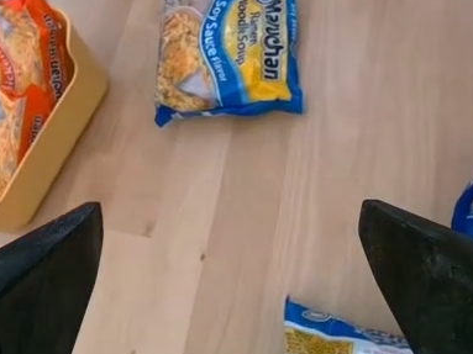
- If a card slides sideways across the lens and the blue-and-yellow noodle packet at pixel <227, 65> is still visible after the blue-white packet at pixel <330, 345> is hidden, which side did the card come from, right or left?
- Right.
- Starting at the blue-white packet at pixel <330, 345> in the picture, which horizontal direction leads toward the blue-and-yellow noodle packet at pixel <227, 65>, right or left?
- Left.
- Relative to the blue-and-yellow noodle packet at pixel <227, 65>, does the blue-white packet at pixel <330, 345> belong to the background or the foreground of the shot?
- The foreground.
